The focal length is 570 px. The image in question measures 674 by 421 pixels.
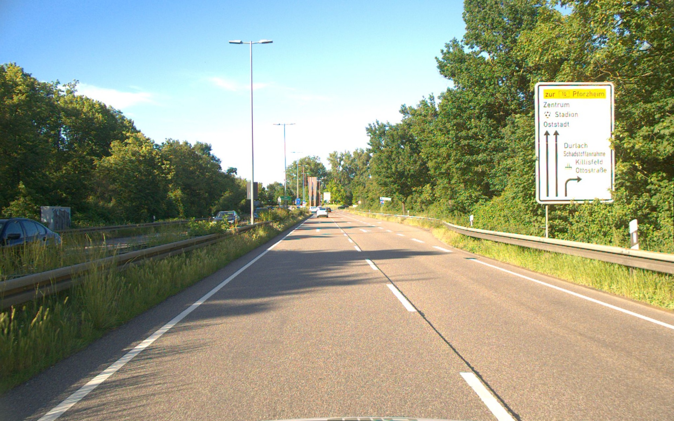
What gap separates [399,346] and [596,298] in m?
4.91

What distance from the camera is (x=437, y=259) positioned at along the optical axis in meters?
17.2

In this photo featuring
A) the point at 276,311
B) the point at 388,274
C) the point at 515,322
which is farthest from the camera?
the point at 388,274

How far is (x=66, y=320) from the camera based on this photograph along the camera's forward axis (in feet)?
21.9

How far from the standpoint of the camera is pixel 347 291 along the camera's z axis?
34.3 ft

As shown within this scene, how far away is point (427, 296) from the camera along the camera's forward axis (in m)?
9.93

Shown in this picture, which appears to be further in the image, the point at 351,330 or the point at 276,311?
the point at 276,311

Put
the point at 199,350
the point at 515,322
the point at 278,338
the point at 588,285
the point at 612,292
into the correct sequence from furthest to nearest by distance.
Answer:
the point at 588,285 > the point at 612,292 > the point at 515,322 > the point at 278,338 > the point at 199,350

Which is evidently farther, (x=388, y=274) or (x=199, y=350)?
(x=388, y=274)

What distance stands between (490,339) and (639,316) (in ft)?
9.41

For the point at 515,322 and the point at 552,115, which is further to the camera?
the point at 552,115

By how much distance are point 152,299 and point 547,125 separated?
11.6 meters

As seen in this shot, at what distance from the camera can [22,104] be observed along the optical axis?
4029 cm

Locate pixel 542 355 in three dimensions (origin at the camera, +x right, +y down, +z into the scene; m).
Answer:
(2.11, 1.50, 5.99)

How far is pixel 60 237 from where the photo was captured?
8.18 meters

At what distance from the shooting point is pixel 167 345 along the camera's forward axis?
20.7 feet

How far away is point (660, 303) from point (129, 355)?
7791mm

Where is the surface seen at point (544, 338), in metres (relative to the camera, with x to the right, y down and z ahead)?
(2.39, 1.48, 6.71)

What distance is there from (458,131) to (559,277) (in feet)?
81.8

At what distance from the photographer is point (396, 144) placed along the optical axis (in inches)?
2630

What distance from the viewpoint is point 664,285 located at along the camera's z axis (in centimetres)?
946

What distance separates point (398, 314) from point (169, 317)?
3.24 m

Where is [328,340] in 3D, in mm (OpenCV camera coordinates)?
(-171, 1483, 6623)
